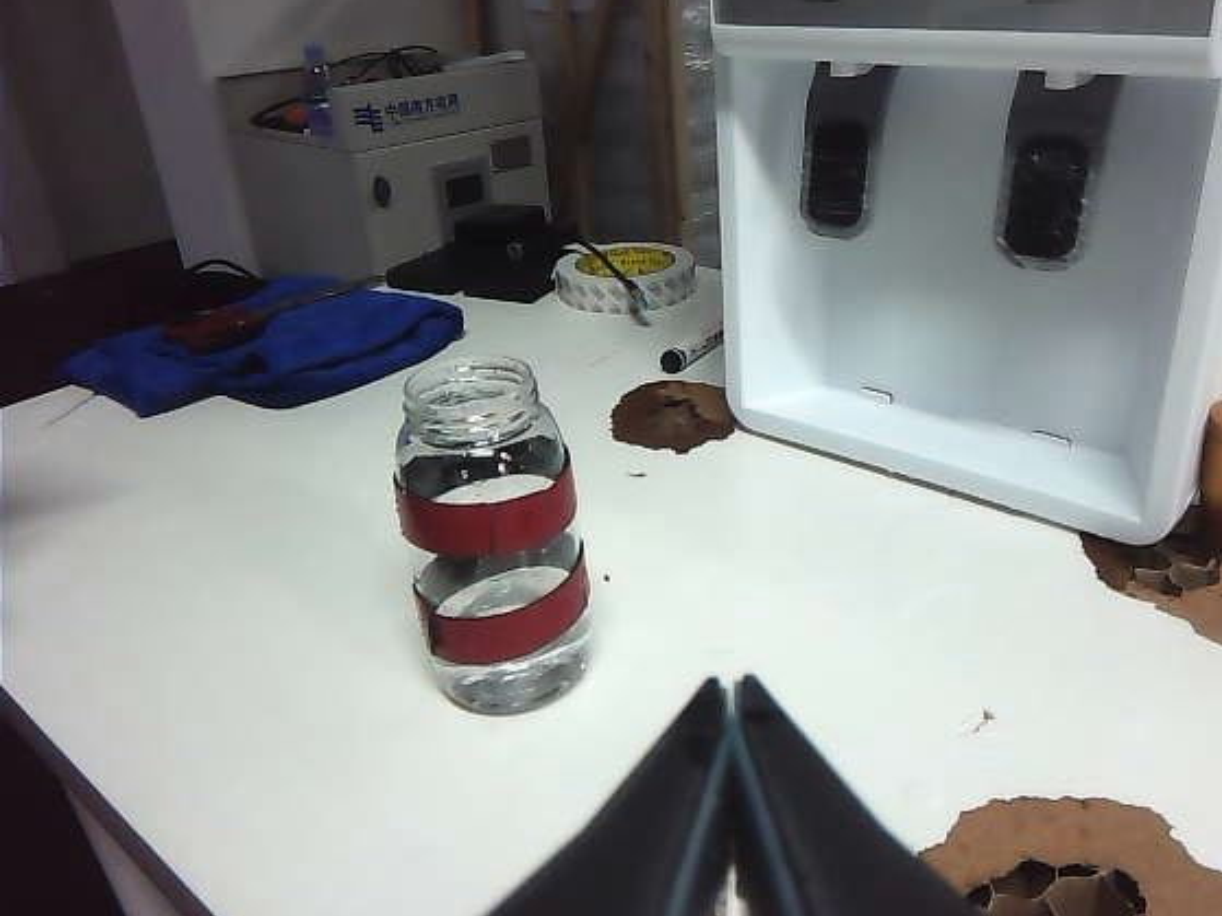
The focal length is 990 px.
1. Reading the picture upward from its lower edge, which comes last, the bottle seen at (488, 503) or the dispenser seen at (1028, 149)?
the dispenser
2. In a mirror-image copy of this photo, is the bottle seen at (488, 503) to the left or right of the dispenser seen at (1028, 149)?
right
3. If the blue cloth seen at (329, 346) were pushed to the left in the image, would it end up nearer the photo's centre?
no
